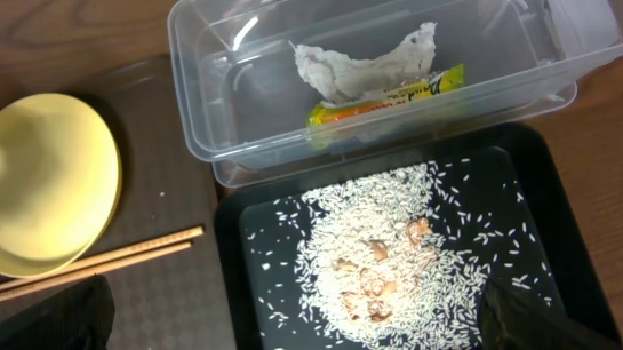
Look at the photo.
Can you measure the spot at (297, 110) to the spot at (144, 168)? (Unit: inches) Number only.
6.5
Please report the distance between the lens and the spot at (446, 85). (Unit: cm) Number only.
32.2
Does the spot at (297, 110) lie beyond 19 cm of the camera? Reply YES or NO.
YES.
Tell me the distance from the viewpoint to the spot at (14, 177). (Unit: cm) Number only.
37.6
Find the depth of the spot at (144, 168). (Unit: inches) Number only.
14.4
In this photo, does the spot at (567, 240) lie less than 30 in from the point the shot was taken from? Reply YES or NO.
YES.
